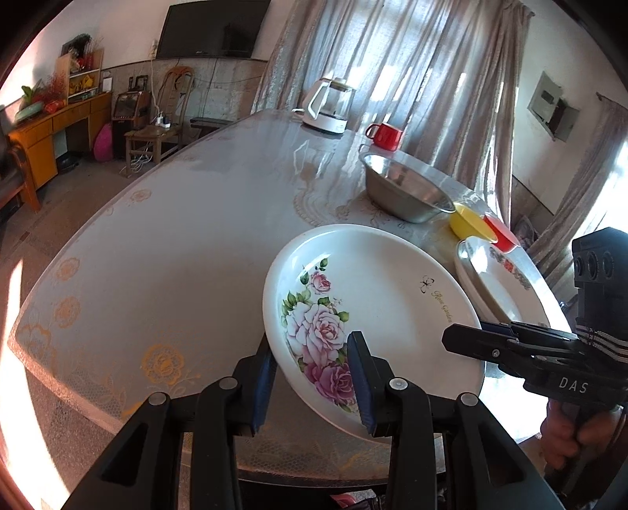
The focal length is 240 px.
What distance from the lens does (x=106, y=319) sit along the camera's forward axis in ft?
0.38

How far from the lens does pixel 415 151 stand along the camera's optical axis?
1685 mm

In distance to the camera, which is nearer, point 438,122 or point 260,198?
point 260,198

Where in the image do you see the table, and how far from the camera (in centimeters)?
(188, 235), 19.0 centimeters

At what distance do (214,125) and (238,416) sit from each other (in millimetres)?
2023

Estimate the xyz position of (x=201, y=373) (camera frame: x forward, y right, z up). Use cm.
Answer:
(12.1, -6.4, -5.8)

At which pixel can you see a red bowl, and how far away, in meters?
(502, 234), 0.369 meters

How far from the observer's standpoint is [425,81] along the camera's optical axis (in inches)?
48.97

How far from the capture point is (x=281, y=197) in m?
0.28

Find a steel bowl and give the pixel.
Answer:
(404,188)

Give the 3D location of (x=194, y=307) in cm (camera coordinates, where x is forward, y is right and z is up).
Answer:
(14.9, -8.0, -2.3)

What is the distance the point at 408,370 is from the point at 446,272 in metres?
0.08

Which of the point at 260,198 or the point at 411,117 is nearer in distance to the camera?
the point at 260,198

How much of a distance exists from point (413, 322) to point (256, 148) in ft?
1.25

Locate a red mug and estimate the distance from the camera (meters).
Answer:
(385, 135), 0.686 meters

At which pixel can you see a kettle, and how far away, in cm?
(328, 106), 57.5 cm

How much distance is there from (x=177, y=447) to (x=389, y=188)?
1.090 feet

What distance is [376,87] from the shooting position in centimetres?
137.0

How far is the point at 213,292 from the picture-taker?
0.531 ft

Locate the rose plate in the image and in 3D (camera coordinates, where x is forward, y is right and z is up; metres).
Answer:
(377,298), at (0.165, 0.046, -0.017)

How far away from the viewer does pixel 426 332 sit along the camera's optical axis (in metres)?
0.16

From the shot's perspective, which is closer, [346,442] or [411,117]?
[346,442]

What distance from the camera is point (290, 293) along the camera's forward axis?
0.14 meters
